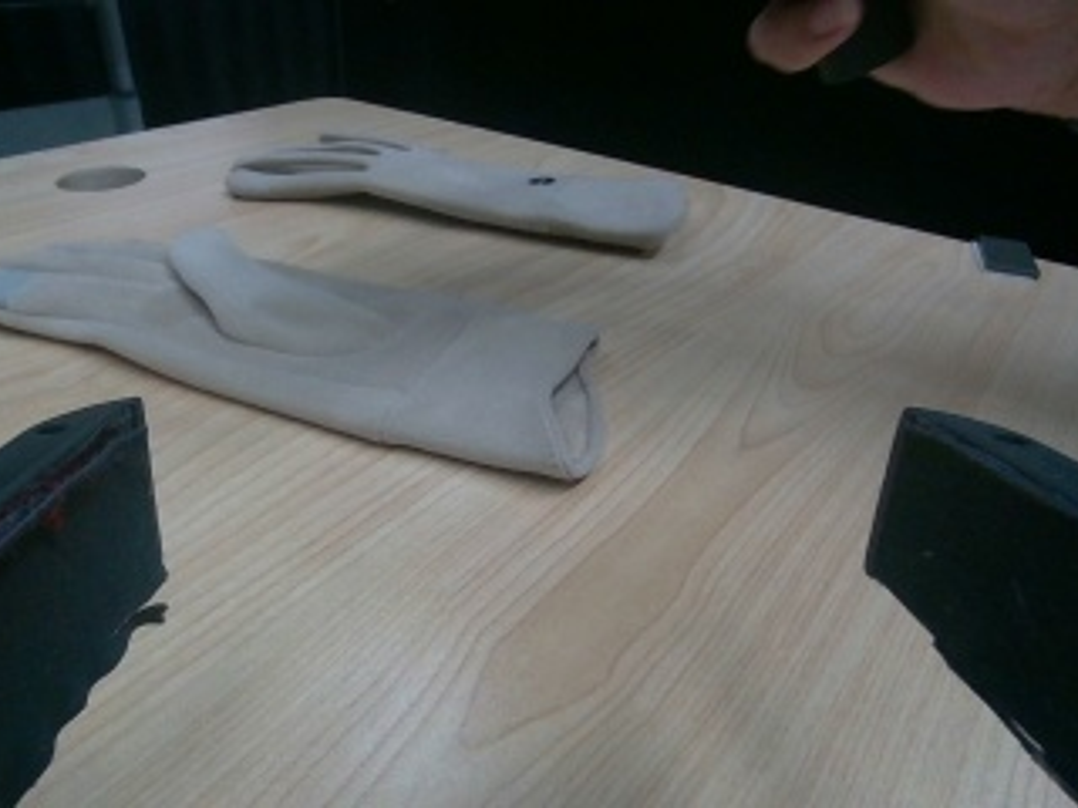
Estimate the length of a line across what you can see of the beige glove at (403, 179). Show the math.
Physical size ≈ 24.2 cm
Endpoints: (243, 159), (681, 216)
Size in pixels = √((681 - 243)² + (216 - 159)²) = 442 px
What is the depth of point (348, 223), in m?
0.372
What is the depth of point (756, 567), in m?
0.180
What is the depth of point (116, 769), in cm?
13.4
